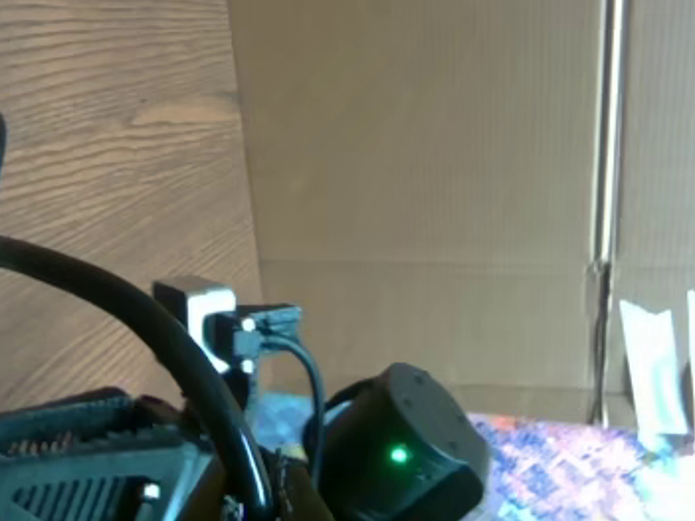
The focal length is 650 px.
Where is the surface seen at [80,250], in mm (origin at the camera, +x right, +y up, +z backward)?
(-227, 9, -523)

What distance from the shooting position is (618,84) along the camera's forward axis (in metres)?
0.73

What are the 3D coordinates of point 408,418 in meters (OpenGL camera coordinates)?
(0.027, -0.072, -0.298)

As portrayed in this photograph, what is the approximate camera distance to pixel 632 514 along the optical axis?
91.5 centimetres

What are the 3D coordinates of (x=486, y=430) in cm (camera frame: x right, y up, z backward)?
(19.0, -23.9, -93.4)

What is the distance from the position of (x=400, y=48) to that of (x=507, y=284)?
0.32m

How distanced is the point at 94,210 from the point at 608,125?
555mm

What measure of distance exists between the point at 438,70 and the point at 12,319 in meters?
0.54

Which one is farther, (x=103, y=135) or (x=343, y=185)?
(x=343, y=185)

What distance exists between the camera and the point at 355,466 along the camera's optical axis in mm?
307

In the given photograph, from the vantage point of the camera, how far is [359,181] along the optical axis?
831 mm

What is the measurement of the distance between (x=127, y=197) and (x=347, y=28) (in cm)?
34.8

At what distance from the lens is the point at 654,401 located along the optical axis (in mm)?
844

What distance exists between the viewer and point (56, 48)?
1.601ft

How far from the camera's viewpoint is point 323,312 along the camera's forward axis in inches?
35.80

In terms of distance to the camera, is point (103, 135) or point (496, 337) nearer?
point (103, 135)

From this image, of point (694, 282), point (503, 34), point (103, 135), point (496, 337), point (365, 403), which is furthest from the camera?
point (496, 337)

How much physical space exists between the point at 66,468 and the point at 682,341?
2.508 ft

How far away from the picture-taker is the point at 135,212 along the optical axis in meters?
0.60

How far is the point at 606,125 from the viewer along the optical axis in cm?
74.6

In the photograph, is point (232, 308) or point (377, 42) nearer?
point (232, 308)

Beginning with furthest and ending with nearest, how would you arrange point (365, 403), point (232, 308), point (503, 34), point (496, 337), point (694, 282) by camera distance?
point (496, 337) > point (694, 282) > point (503, 34) > point (365, 403) > point (232, 308)

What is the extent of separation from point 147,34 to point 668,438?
78.9 cm
